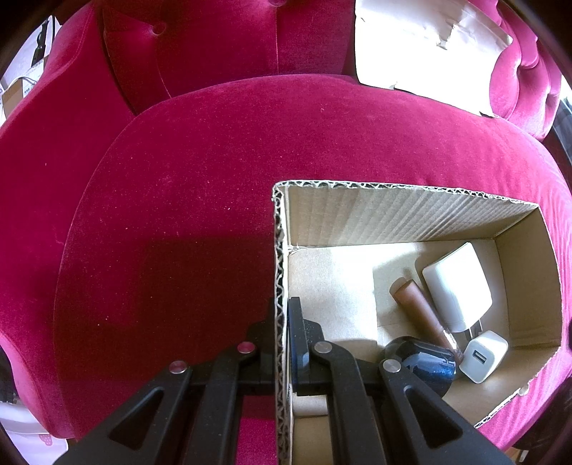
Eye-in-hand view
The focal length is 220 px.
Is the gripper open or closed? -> The gripper appears to be closed or very nearly closed.
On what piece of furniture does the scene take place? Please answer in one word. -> Chair
Range to the box @ (x=393, y=211)? In centimetres, please. A rough figure will do. -> 10 cm
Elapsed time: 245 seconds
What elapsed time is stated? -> 245 seconds
How far off is the spot at (x=119, y=292) from whoever took this picture? In centimetres, please. A rough figure will do. -> 14 cm
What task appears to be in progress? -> The robot appears to be picking items from, or placing items into, an open cardboard box.
